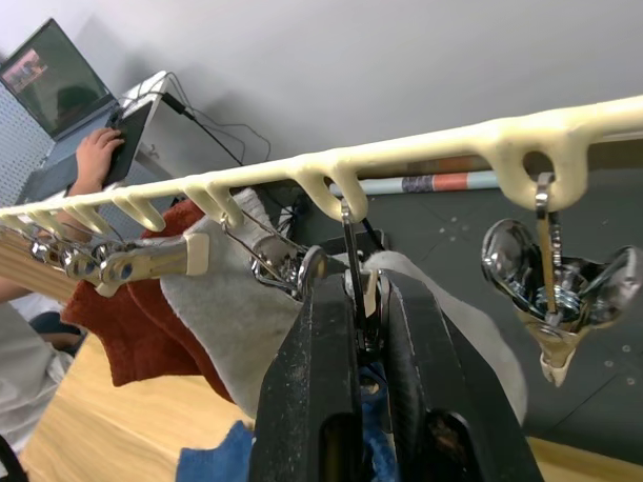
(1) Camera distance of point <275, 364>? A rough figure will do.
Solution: 7 cm
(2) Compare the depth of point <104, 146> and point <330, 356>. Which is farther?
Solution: point <104, 146>
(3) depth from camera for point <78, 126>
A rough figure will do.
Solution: 119 cm
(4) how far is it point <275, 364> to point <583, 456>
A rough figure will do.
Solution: 27 cm
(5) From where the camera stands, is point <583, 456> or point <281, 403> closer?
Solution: point <281, 403>
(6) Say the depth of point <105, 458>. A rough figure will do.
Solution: 45 cm
